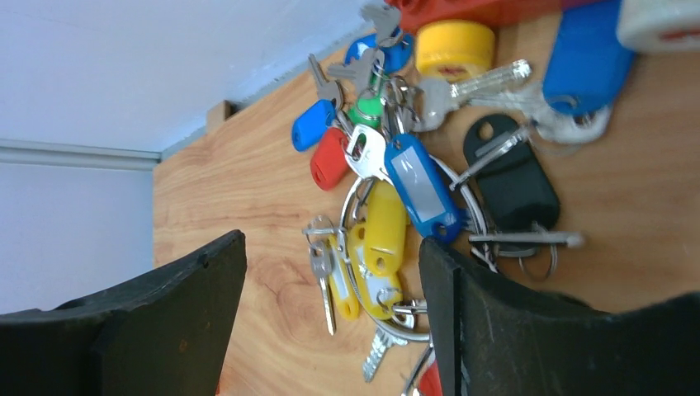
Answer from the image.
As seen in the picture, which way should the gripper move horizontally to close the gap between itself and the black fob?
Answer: right
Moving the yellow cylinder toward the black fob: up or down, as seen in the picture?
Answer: down
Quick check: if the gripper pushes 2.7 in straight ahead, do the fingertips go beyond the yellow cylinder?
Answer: yes
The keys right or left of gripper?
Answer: right
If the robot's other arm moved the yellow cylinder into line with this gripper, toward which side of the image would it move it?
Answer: left
